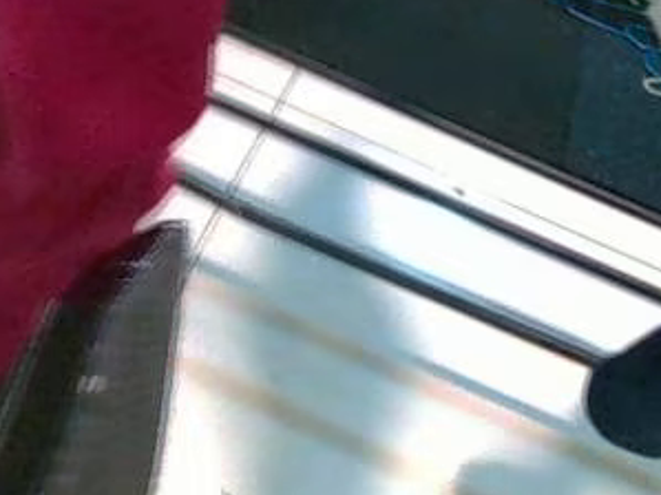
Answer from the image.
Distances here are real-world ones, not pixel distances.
The distance of the spot at x=370, y=109 from the spot at x=403, y=310 is about 283 mm.
As the crow flies, the spot at x=246, y=418 to the spot at x=544, y=465 is 295 mm.
Relative to the camera, the spot at x=370, y=138 sits at a depth of 1060 mm.
From where the picture was taken, the spot at x=544, y=465 is about 884 mm away.
